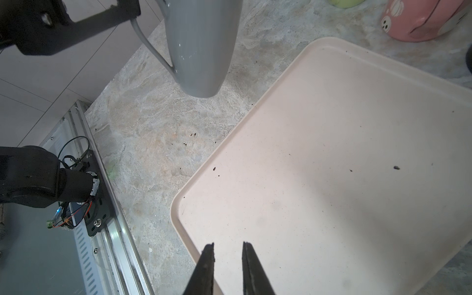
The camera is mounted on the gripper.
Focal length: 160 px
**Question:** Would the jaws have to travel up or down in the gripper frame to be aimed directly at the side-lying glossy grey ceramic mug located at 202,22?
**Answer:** In the end effector's frame, pointing straight at the side-lying glossy grey ceramic mug located at 202,22 requires the gripper to move up.

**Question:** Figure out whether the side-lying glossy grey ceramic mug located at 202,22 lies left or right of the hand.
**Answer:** The side-lying glossy grey ceramic mug located at 202,22? left.

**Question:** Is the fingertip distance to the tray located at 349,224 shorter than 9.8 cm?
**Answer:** no

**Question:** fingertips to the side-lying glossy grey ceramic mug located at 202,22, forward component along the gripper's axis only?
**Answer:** Estimated 125 mm.

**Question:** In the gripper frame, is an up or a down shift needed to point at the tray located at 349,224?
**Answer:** In the tool frame, the vertical direction toward the tray located at 349,224 is down.

